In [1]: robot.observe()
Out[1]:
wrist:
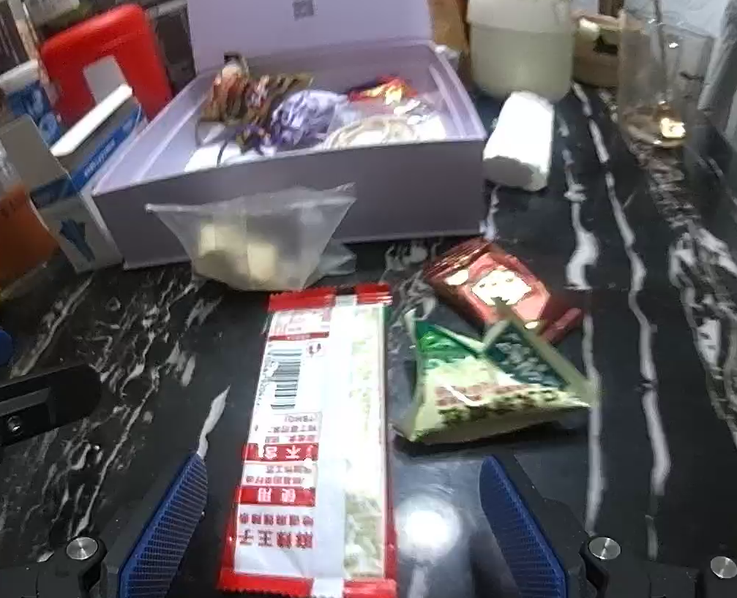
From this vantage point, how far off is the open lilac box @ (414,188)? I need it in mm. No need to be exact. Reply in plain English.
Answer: From the lens, the open lilac box @ (414,188) is about 225 mm away.
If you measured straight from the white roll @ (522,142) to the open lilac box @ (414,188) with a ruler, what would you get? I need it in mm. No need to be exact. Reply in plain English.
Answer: The 3D distance between the white roll @ (522,142) and the open lilac box @ (414,188) comes to 109 mm.
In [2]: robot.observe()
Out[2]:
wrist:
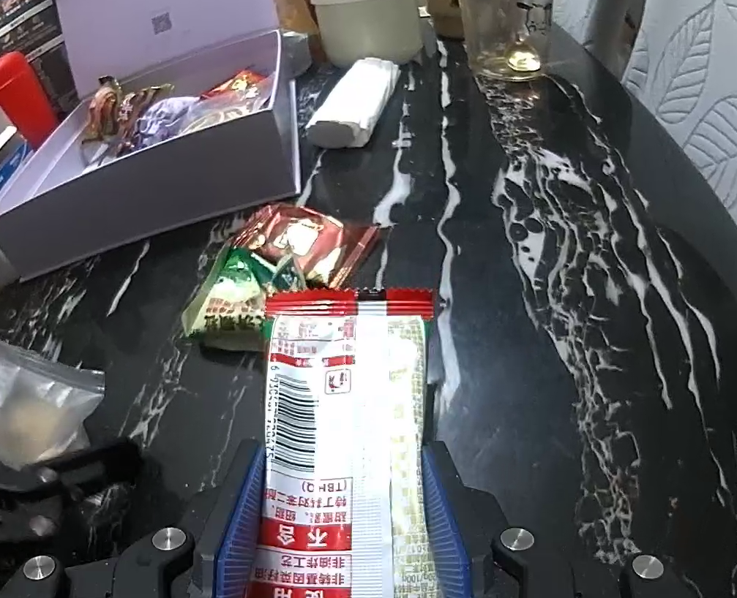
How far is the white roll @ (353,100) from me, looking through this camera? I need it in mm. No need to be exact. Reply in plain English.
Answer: The camera is separated from the white roll @ (353,100) by 301 mm.
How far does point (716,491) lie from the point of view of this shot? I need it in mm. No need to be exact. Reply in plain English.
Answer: The distance between the lens and point (716,491) is 115 mm.
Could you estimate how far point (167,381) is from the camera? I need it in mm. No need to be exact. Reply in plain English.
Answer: The distance between the camera and point (167,381) comes out to 183 mm.
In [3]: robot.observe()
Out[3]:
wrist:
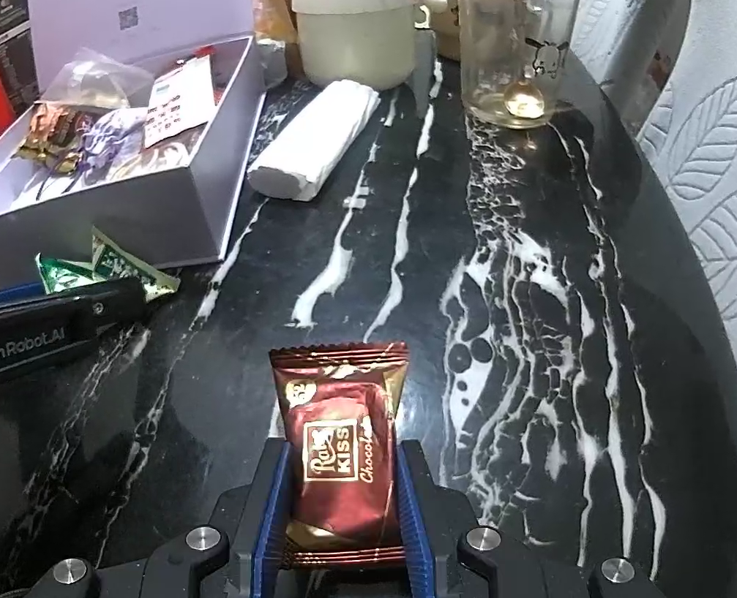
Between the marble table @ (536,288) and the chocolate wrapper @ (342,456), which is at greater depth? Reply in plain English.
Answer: Of the marble table @ (536,288) and the chocolate wrapper @ (342,456), the more remote from the camera is the marble table.
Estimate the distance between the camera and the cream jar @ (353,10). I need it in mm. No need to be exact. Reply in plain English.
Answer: From the viewpoint of this photo, the cream jar @ (353,10) is 282 mm away.
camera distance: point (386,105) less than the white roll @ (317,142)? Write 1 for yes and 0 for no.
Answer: 0
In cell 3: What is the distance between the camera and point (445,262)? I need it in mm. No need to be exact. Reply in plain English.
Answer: From the lens, point (445,262) is about 216 mm away.
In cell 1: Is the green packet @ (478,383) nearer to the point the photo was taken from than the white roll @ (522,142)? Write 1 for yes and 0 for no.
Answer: 1
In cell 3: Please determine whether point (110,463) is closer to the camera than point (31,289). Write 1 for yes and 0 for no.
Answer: 1
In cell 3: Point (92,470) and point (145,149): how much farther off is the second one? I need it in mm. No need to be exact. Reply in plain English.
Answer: The depth of point (145,149) minus the depth of point (92,470) comes out to 108 mm.
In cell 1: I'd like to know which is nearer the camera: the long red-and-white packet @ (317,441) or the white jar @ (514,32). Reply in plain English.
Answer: For the long red-and-white packet @ (317,441) versus the white jar @ (514,32), closer to the camera is the long red-and-white packet.
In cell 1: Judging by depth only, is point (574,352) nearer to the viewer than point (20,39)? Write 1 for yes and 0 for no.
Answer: 1
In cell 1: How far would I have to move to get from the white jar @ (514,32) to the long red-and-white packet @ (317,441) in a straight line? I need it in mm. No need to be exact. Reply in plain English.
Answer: The distance of the white jar @ (514,32) from the long red-and-white packet @ (317,441) is about 348 mm.
